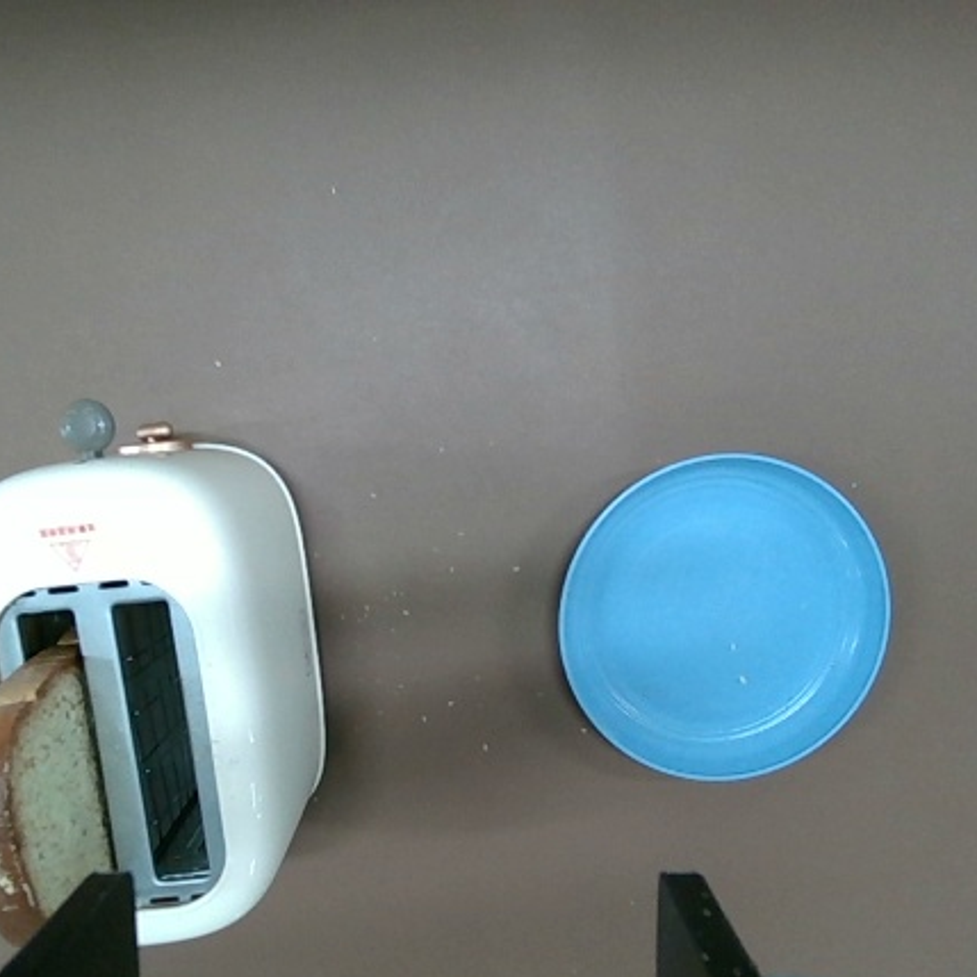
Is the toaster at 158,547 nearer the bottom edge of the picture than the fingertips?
No.

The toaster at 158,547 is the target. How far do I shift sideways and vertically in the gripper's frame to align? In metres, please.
The alignment correction needed for the toaster at 158,547 in gripper coordinates is 0.116 m left and 0.047 m up.

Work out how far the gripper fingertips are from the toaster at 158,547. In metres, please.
That's about 0.247 m.

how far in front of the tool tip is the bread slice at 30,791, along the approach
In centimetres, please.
Approx. 16.6 cm.

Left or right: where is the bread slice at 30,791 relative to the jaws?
Left.

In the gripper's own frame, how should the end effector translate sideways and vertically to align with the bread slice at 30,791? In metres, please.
It's 0.152 m left and 0.042 m down in the gripper's frame.

